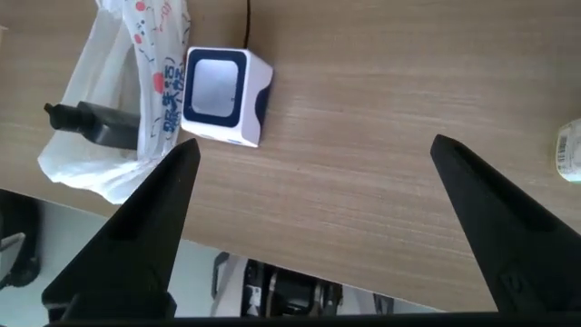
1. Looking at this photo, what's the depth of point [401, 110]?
From the viewpoint of this photo, point [401, 110] is 32.6 cm away.
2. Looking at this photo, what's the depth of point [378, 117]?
From the viewpoint of this photo, point [378, 117] is 33.3 cm away.
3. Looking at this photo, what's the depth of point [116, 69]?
From the viewpoint of this photo, point [116, 69] is 49.0 cm away.
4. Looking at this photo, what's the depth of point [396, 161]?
From the viewpoint of this photo, point [396, 161] is 32.2 cm away.
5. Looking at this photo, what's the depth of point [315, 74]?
From the viewpoint of this photo, point [315, 74] is 36.5 cm away.
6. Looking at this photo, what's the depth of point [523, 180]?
From the viewpoint of this photo, point [523, 180] is 28.5 cm away.
